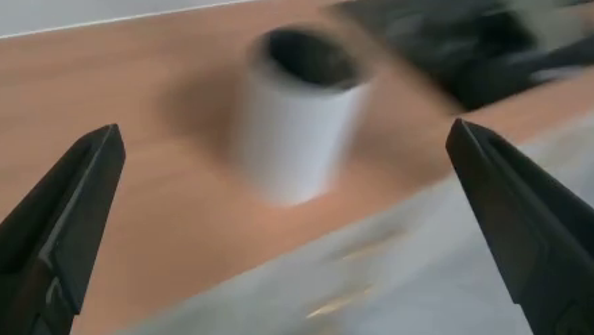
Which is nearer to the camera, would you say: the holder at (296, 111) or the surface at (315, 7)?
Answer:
holder at (296, 111)
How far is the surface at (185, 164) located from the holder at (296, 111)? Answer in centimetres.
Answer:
22
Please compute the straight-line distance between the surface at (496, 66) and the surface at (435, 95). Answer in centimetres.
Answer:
22
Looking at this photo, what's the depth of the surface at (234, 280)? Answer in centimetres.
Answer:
54
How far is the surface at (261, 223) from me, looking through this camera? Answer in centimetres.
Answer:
59
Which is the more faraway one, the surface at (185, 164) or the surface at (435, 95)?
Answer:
surface at (435, 95)
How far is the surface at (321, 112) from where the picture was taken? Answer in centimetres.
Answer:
49
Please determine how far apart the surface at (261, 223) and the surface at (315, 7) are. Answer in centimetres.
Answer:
65
